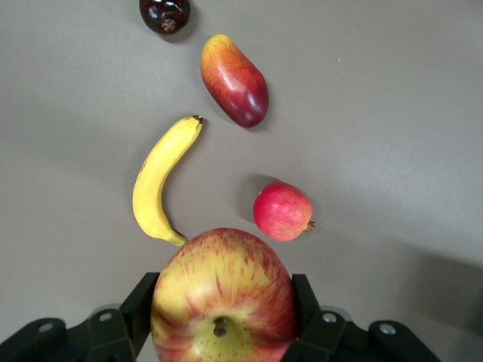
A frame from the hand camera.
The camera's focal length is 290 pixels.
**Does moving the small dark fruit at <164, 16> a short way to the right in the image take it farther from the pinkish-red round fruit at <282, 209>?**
No.

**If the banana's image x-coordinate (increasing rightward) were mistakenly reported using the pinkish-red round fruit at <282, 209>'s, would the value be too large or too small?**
Too large.

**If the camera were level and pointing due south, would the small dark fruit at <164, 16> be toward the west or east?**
East.

